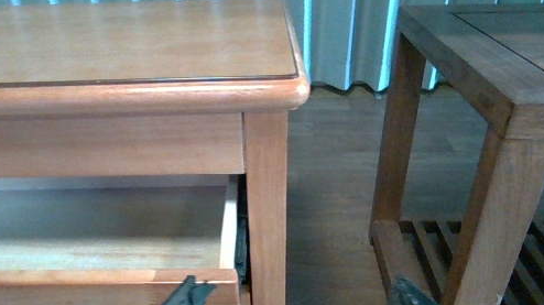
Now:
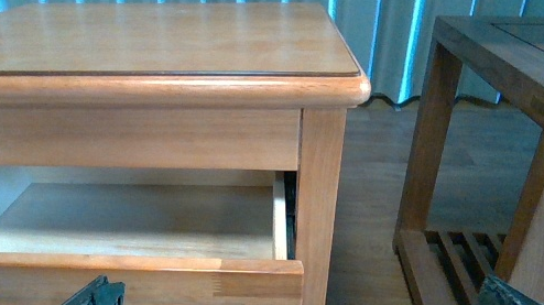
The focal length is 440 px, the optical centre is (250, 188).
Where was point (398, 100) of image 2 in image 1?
[378, 88]
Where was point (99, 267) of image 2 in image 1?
[32, 283]
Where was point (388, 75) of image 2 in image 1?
[367, 63]
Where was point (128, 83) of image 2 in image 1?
[63, 93]
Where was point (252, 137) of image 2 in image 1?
[195, 142]
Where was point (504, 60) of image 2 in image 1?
[456, 52]
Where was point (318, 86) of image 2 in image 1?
[255, 90]
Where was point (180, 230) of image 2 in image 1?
[138, 234]
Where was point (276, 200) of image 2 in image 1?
[228, 203]
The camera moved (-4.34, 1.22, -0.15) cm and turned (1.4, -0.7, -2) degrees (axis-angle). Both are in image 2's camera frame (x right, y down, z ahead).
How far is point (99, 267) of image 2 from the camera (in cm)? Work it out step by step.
In image 1: (32, 283)
Lens distortion: small
With the camera's turn undone = (32, 283) rotated by (-1.4, 0.7, 2) degrees = (34, 286)
Disparity in x = 34 − 99 = -65 px
Pixels from centre = 34 − 250 = -216 px
Depth = (focal length × move right − pixels from centre × move ahead) / disparity = (440 × (-4.34) − (-216) × (-0.15)) / (-65) = (-1909.6 − 32.4) / (-65) = -1942 / (-65) = 29.9 cm
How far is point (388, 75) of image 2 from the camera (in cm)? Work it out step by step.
In image 1: (367, 63)
Lens distortion: small
With the camera's turn undone = (367, 63) rotated by (-1.4, 0.7, 2) degrees = (376, 78)
Disparity in x = 376 − 388 = -12 px
Pixels from centre = 376 − 250 = 126 px
Depth = (focal length × move right − pixels from centre × move ahead) / disparity = (440 × (-4.34) − 126 × (-0.15)) / (-12) = (-1909.6 − (-18.9)) / (-12) = -1890.7 / (-12) = 157.6 cm
